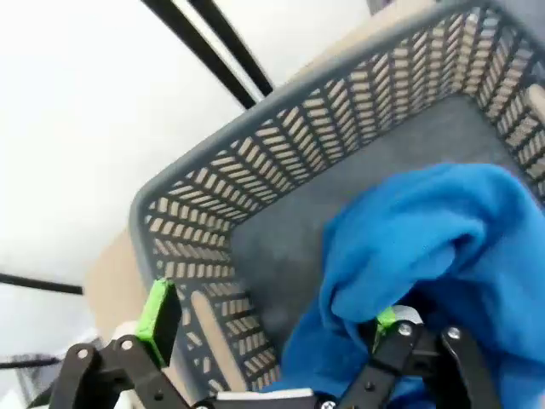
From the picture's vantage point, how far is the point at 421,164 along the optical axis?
256 millimetres

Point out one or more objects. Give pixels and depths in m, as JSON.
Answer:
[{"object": "bright blue garment", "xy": [427, 248], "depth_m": 0.116}]

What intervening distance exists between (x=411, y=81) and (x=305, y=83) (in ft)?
0.334

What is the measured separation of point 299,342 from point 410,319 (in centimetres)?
15.3

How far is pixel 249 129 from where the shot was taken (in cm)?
19.8

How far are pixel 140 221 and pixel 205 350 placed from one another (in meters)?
0.100

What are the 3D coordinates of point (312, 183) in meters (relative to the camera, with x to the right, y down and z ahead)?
(0.037, -0.025, 0.290)

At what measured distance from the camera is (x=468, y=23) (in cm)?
17.3

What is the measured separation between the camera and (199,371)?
0.164m

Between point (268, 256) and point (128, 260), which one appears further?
point (128, 260)

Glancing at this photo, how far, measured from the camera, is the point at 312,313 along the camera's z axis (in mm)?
238

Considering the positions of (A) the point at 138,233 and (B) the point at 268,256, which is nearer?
(A) the point at 138,233

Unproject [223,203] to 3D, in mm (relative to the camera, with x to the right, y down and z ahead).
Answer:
(-42, -6, 264)

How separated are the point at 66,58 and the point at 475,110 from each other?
0.570m

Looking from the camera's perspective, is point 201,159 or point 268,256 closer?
point 201,159

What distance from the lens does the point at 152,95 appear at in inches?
21.22

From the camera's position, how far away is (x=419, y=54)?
7.59 inches

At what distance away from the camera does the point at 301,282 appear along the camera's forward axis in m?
0.274
